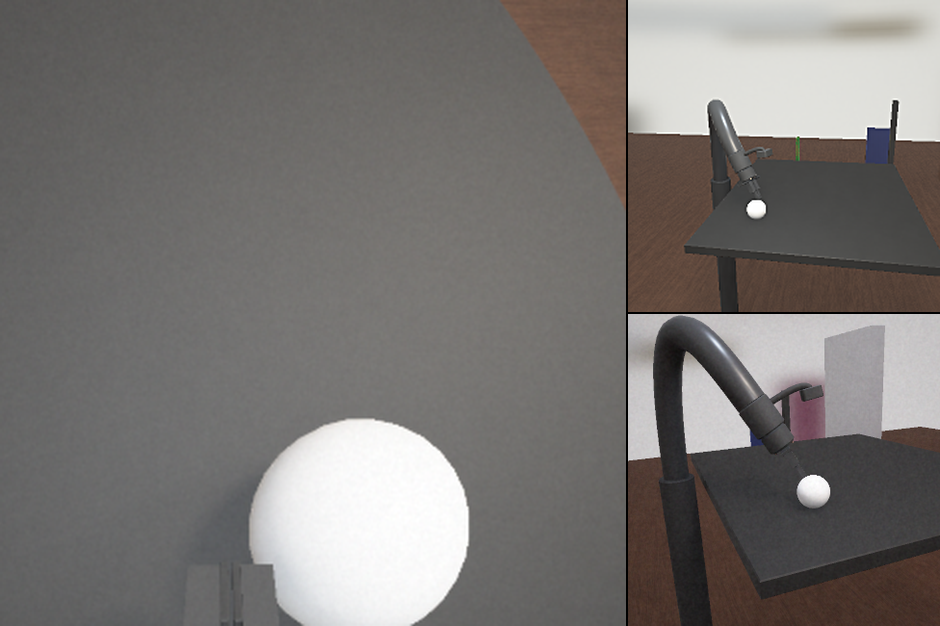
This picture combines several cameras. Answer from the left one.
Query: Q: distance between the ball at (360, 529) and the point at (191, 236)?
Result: Approx. 132 mm
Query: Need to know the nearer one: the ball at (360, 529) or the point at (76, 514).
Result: The ball at (360, 529)
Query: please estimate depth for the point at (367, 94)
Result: Approx. 265 mm
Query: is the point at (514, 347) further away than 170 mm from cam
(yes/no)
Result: Yes
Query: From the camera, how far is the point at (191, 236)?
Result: Approx. 226 mm
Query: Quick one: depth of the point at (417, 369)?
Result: Approx. 228 mm
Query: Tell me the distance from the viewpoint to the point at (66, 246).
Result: Approx. 215 mm
